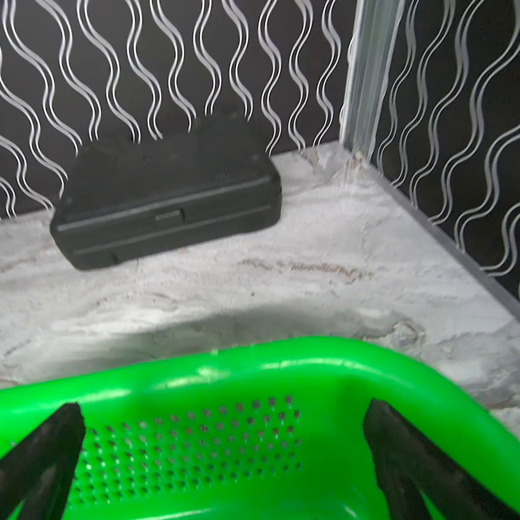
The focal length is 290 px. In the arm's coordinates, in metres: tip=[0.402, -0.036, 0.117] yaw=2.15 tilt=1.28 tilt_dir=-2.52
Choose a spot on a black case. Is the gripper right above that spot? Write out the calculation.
Black case: pixel (166, 198)
Where the gripper would land: (248, 482)
Error right in the image ≈ -0.068 m
Error up in the image ≈ 0.205 m
Image right, in the arm's axes = (cos(yaw), sin(yaw)) = (cos(2.15), sin(2.15)) = (-0.547, 0.837)
Image up, in the arm's axes = (-sin(yaw), cos(yaw)) = (-0.837, -0.547)
Move = error right × image right + error up × image up = -0.068 × (-0.547, 0.837) + 0.205 × (-0.837, -0.547) = (-0.134, -0.169) m
New position = tip + move = (0.402, -0.036) + (-0.134, -0.169) = (0.268, -0.205) m
Distance to move = √((-0.134)² + (-0.169)²) = 0.216 m
Lined up (within 0.02 m)? 0.216 ≥ 0.02, so no
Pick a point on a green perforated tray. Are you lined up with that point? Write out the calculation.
Green perforated tray: pixel (229, 364)
Where the gripper would land: (248, 482)
Error right in the image ≈ -0.002 m
Error up in the image ≈ 0.024 m
Image right, in the arm's axes = (cos(yaw), sin(yaw)) = (cos(2.15), sin(2.15)) = (-0.547, 0.837)
Image up, in the arm's axes = (-sin(yaw), cos(yaw)) = (-0.837, -0.547)
Move = error right × image right + error up × image up = -0.002 × (-0.547, 0.837) + 0.024 × (-0.837, -0.547) = (-0.019, -0.015) m
New position = tip + move = (0.402, -0.036) + (-0.019, -0.015) = (0.383, -0.051) m
Distance to move = √((-0.019)² + (-0.015)²) = 0.024 m
Lined up (within 0.02 m)? 0.024 ≥ 0.02, so no
